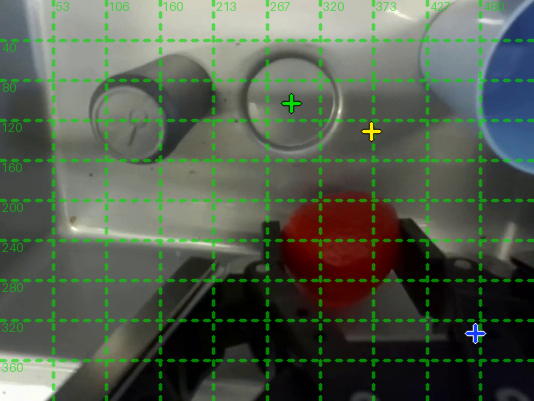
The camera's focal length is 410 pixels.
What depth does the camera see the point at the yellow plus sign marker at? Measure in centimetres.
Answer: 17.7 cm
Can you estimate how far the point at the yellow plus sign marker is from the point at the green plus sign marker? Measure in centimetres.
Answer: 3.7 cm
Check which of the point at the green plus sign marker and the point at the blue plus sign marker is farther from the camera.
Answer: the point at the green plus sign marker
